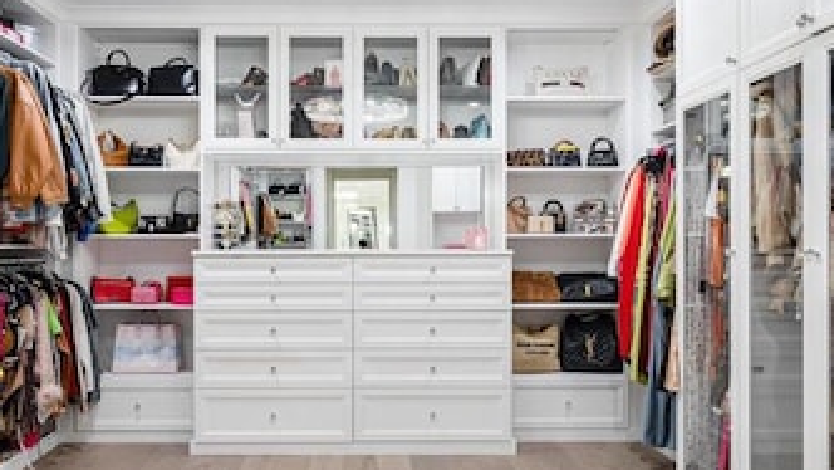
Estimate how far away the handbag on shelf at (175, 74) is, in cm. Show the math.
Edges: (146, 76), (199, 76)
Actual span: about 31.0 cm
Span in pixels = 199 - 146 = 53 px
Focal length: about 720 px
Distance = focal length * actual span / span in pixels = 720 * 31.0 / 53 = 421.1 cm
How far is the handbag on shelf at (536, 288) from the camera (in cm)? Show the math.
Edges: (511, 288), (560, 288)
Actual span: about 28.3 cm
Span in pixels = 560 - 511 = 49 px
Distance = focal length * actual span / span in pixels = 720 * 28.3 / 49 = 415.8 cm
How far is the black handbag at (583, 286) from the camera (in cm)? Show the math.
Edges: (558, 286), (617, 286)
Actual span: about 33.9 cm
Span in pixels = 617 - 558 = 59 px
Distance = focal length * actual span / span in pixels = 720 * 33.9 / 59 = 413.7 cm
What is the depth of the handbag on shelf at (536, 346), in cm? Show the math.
Edges: (536, 326), (536, 374)
Actual span: about 27.1 cm
Span in pixels = 374 - 326 = 48 px
Distance = focal length * actual span / span in pixels = 720 * 27.1 / 48 = 406.5 cm
